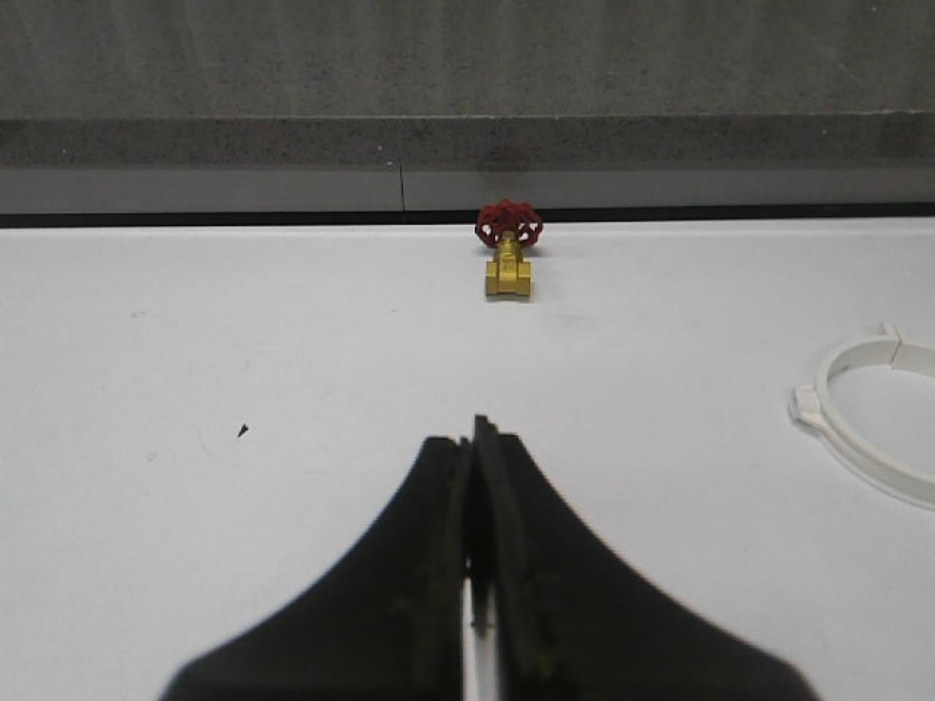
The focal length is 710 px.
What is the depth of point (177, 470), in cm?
41.7
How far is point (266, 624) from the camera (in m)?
0.067
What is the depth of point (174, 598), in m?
0.356
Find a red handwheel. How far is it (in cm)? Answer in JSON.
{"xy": [507, 219], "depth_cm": 55.7}
